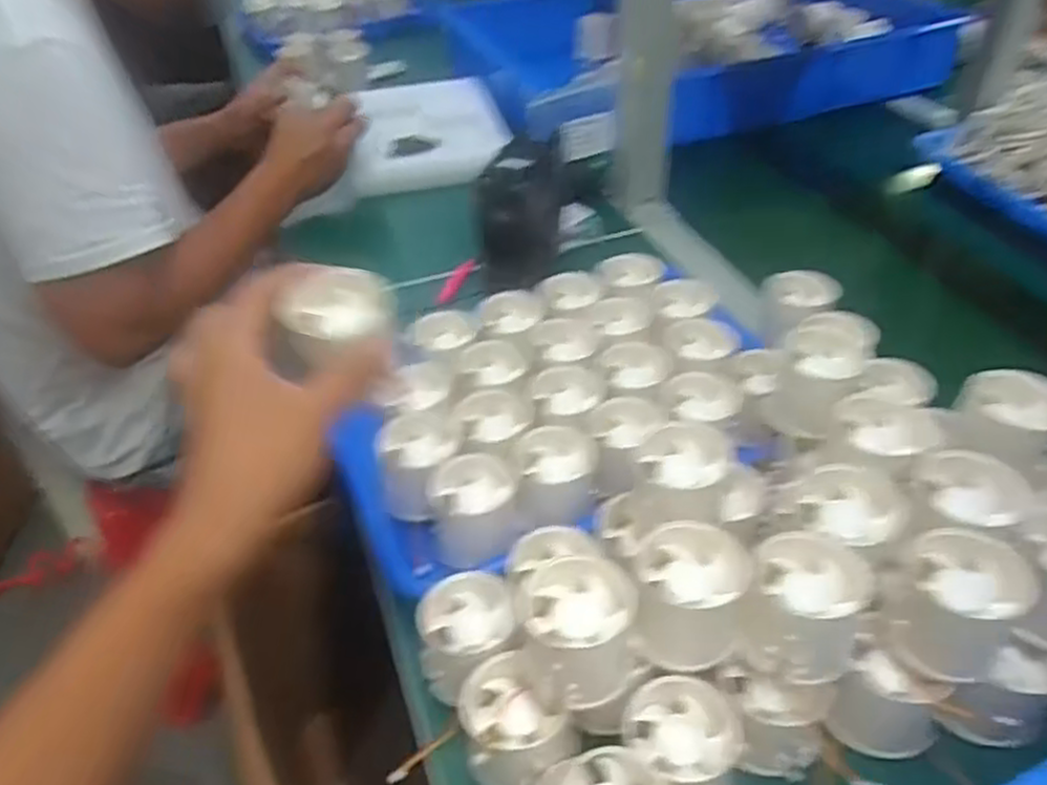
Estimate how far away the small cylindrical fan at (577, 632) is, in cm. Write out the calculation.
Opposite edges: (574, 556), (574, 708)
Physical size ~ 7.5 cm
Size in the image = 708 - 556 = 152 px
Focal length ~ 800 px
Distance = focal length * physical size / size in the image = 800 * 7.5 / 152 = 39.5 cm
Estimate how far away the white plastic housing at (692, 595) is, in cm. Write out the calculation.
Opposite edges: (690, 520), (690, 672)
Physical size ~ 7.7 cm
Size in the image = 672 - 520 = 152 px
Distance = focal length * physical size / size in the image = 800 * 7.7 / 152 = 40.5 cm
